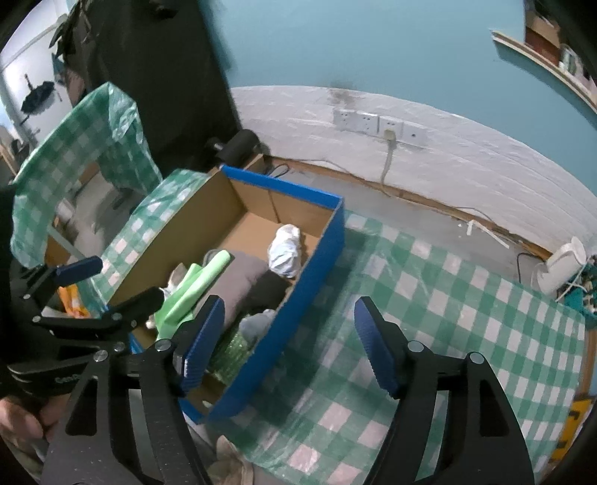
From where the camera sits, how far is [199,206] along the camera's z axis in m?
0.369

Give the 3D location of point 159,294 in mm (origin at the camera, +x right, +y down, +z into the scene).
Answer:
(-92, 38, 143)

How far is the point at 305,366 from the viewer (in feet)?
0.880

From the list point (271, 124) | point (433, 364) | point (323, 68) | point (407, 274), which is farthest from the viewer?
point (271, 124)

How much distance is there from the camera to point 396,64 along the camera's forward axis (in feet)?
1.585

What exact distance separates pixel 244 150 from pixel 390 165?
2.056ft

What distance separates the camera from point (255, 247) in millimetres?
407

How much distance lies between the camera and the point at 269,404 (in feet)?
0.811

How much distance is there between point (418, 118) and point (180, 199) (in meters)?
0.761

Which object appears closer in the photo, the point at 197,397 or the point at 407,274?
the point at 197,397

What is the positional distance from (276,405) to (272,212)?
311 mm

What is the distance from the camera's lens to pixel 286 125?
3.041 feet

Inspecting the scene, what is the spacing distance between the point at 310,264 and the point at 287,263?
0.267 feet

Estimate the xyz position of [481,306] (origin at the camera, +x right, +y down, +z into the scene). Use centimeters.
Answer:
(30.8, 10.5, 25.9)

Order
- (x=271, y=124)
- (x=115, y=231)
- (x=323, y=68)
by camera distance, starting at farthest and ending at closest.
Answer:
(x=115, y=231)
(x=271, y=124)
(x=323, y=68)

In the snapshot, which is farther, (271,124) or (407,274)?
(271,124)

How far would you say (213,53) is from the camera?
70.7 centimetres

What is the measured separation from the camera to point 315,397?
9.35 inches

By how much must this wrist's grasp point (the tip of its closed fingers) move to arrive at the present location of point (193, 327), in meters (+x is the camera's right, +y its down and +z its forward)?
(-0.042, 0.000, -0.042)

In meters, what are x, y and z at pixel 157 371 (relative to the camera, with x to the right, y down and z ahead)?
(-0.045, 0.045, 0.060)

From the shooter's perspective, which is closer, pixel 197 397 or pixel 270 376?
pixel 197 397

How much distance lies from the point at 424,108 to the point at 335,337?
71.5cm

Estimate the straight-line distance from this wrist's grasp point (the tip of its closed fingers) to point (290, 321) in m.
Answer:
0.143

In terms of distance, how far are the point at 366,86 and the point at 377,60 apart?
0.109m

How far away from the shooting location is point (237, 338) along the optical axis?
0.298m

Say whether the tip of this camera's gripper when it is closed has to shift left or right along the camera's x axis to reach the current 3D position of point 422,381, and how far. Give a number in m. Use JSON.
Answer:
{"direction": "right", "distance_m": 0.043}

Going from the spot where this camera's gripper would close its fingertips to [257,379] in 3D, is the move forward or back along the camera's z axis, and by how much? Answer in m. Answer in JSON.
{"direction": "forward", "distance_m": 0.116}
